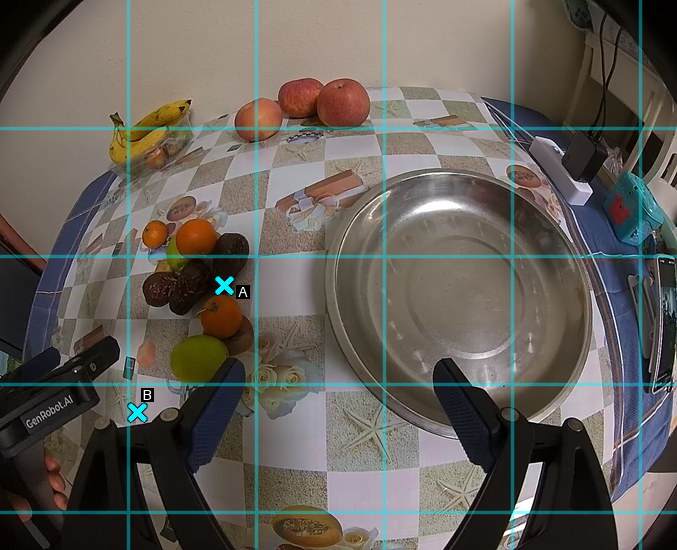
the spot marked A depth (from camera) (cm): 22
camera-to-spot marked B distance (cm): 19
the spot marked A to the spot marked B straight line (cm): 17
